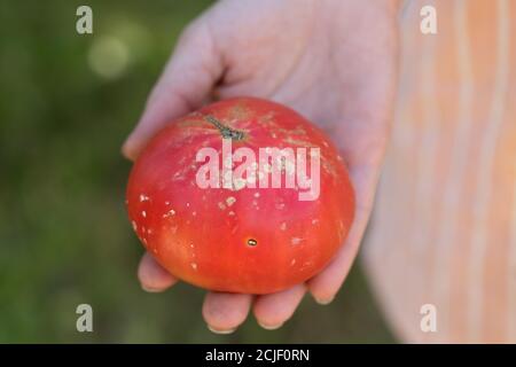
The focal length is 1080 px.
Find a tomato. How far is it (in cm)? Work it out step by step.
Location: (242, 203)
Endpoints: (127, 189), (352, 205)
Size in pixels = sqrt((352 - 127)^2 + (205 - 189)^2) = 226 px
True size: about 9.3 cm
Depth = focal length * true size / size in pixels = 1080 * 9.3 / 226 = 44.4 cm
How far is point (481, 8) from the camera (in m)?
0.522
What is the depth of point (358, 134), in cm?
53.1
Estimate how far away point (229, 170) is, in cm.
44.0
